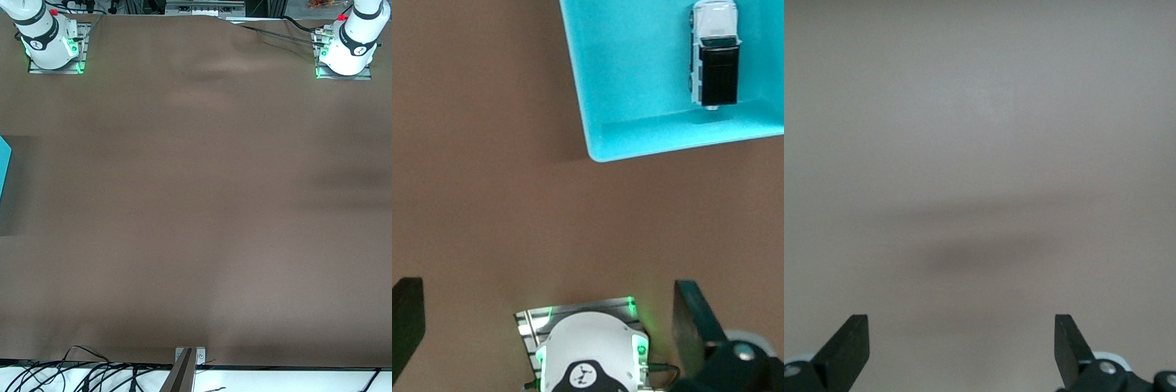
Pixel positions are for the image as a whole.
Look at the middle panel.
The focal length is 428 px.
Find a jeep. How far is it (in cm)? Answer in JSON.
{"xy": [716, 67], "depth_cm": 49.7}
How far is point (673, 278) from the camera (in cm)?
66.1
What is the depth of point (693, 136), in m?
0.49
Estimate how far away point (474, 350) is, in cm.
72.3
